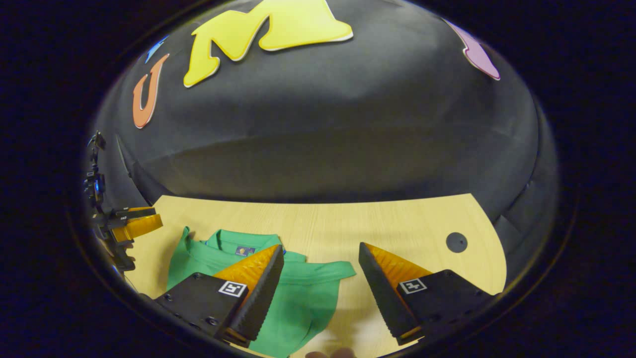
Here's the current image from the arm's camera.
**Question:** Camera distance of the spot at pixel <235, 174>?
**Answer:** 12.7 inches.

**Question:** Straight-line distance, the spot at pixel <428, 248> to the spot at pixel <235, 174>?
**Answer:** 16.5 inches.

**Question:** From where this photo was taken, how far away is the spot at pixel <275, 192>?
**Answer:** 13.7 inches.

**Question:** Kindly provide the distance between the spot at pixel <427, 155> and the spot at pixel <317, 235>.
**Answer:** 10.5 inches.

